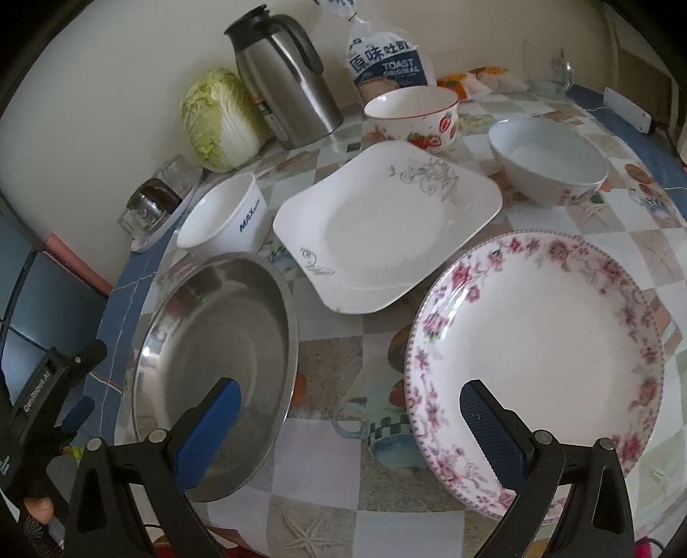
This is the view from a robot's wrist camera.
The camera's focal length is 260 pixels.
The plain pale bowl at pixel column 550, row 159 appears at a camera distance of 172 mm.
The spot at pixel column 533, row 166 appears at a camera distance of 179 mm.
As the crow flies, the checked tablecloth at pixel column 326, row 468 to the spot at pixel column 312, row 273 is 144 mm.
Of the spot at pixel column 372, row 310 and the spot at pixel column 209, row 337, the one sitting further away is the spot at pixel column 209, row 337.
